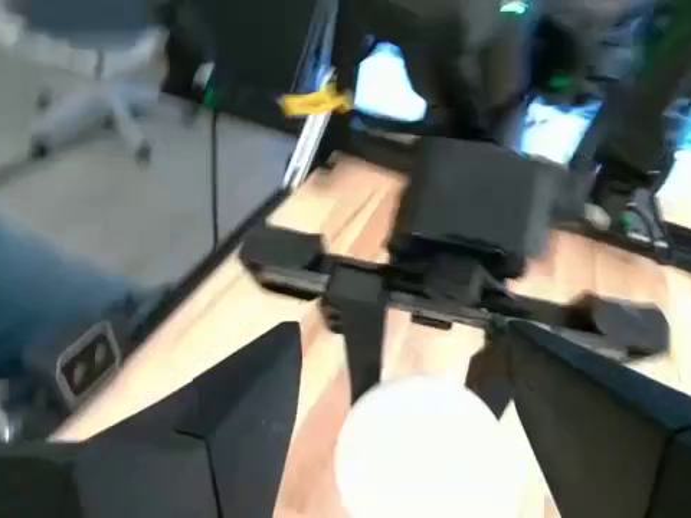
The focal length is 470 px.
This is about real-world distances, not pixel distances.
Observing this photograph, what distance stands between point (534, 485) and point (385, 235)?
0.952 ft

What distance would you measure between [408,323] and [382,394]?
10.94 inches

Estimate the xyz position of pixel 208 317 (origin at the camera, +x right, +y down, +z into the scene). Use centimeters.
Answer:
(-11.6, 5.0, 40.1)

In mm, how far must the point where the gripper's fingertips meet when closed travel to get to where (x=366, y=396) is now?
55

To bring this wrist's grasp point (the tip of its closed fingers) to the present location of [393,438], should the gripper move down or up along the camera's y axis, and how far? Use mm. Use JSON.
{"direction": "down", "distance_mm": 36}

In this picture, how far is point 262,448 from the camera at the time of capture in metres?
0.078

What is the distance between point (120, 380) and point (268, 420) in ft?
1.013

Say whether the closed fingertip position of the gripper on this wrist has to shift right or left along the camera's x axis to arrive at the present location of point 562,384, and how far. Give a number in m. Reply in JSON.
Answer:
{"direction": "right", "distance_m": 0.023}

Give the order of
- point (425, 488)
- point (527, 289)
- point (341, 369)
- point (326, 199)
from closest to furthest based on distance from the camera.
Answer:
point (425, 488) < point (341, 369) < point (527, 289) < point (326, 199)

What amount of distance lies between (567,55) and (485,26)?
0.213 feet

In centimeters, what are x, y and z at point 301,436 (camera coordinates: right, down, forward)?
(-3.1, 12.6, 33.0)

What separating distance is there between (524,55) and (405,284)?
0.345 ft

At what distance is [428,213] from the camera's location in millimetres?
150

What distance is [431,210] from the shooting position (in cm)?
14.9

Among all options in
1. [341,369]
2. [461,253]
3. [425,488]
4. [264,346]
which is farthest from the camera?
[341,369]

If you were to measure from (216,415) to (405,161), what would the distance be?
0.591 meters

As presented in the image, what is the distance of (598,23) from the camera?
21.5 centimetres

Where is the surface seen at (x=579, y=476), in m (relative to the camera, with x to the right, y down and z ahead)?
(0.038, 0.036, 0.075)

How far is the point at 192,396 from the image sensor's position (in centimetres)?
7.0

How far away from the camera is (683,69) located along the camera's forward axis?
0.422m

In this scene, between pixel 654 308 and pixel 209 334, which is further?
pixel 209 334

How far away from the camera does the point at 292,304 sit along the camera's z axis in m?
0.427

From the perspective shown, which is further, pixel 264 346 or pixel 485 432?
pixel 485 432

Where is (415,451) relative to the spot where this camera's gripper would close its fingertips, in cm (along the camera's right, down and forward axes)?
(0.7, 3.9, 3.1)

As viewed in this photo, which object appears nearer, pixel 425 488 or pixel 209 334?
pixel 425 488

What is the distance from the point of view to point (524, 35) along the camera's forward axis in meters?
0.180

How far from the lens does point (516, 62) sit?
18.2 centimetres
